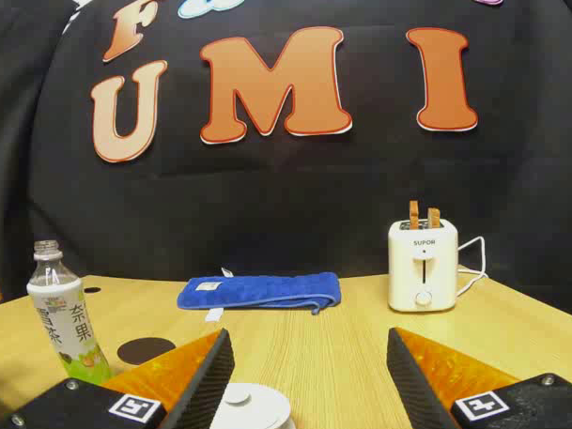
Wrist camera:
I want to know how far point (112,389) is from the camera.
Approximately 8 cm.
I want to know how far point (340,92) is from the camera.
Approximately 69 cm.
I want to know how far point (344,3) is from the camera.
Approximately 63 cm.
I want to know how far point (143,169) is from the camera.
Approximately 76 cm.
I want to know how far point (535,217) is from the camera.
Approximately 61 cm.
I want to know how far point (486,334) is from the camera.
Approximately 34 cm.
